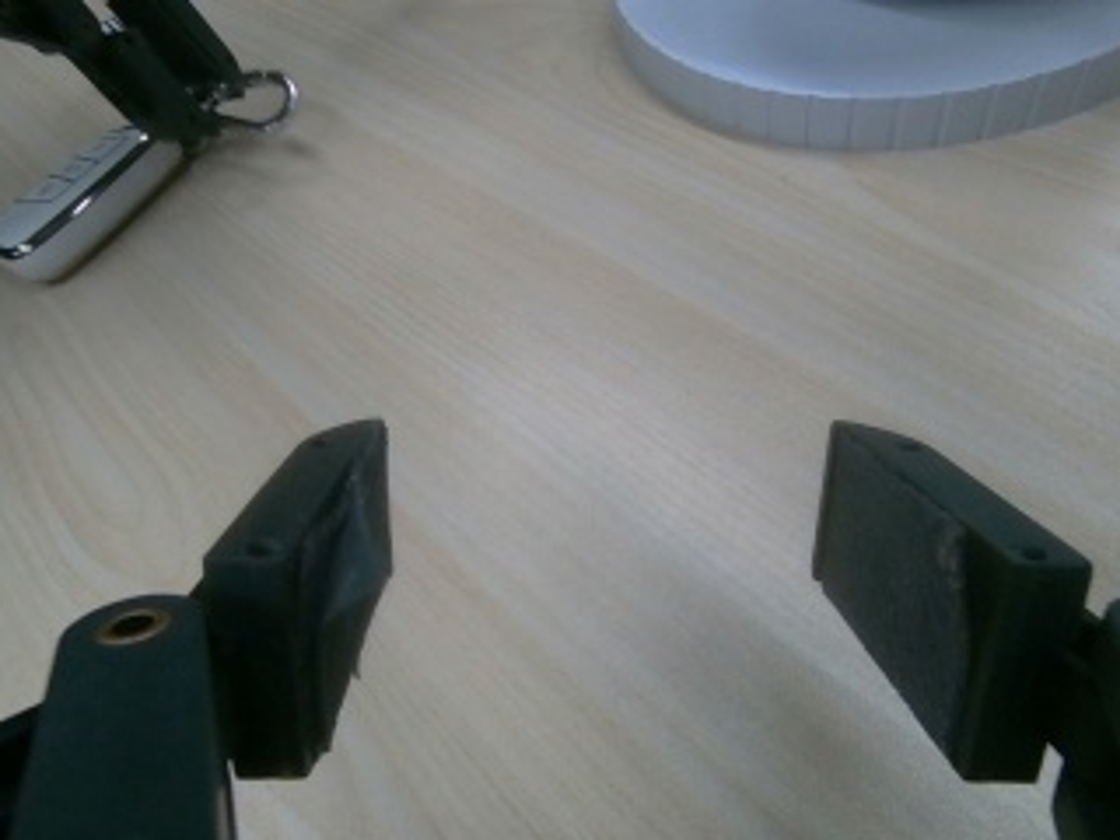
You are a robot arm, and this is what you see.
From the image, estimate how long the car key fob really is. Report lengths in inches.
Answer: 2.4
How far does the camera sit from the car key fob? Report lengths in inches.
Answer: 9.2
